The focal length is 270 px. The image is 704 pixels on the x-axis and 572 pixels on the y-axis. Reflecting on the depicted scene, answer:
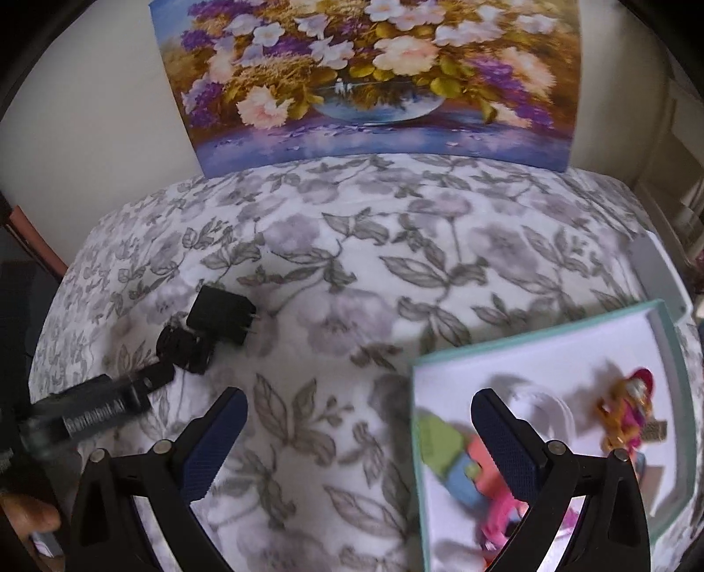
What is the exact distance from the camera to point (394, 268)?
9.10 inches

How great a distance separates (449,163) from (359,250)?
7.37 inches

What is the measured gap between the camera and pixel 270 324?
222mm

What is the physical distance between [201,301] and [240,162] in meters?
0.276

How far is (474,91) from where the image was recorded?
0.751ft

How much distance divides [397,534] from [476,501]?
0.057 metres

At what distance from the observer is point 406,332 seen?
0.202m

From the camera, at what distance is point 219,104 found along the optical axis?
274 millimetres

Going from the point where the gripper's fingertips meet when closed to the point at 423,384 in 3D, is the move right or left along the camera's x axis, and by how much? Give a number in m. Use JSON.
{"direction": "right", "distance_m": 0.046}

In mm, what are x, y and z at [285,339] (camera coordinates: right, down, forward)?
(-58, 24, 214)

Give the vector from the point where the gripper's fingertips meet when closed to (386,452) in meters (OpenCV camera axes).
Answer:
(0.019, 0.060, 0.034)

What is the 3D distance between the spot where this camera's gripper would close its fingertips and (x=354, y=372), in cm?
6.5

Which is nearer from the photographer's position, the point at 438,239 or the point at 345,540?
the point at 345,540

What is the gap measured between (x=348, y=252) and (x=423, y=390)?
0.140 metres

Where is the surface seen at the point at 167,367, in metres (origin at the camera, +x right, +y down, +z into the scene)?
(-0.124, 0.038, 0.142)

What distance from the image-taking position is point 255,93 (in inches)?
10.38

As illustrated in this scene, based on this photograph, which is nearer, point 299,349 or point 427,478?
point 427,478

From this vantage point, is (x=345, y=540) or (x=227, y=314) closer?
(x=345, y=540)

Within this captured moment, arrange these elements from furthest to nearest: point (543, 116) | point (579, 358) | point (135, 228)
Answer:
point (135, 228) → point (543, 116) → point (579, 358)

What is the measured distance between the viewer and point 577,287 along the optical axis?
19.5 cm

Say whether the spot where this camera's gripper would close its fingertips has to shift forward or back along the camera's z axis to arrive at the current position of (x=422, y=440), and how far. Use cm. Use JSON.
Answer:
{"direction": "forward", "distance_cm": 2.2}

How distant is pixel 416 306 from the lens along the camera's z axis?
210 millimetres

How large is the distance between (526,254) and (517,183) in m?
0.123

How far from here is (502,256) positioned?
22.1cm

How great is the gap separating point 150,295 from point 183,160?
1.048ft

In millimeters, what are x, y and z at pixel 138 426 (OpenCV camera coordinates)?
(-222, 119, 188)

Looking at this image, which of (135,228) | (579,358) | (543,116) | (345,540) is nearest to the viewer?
(345,540)
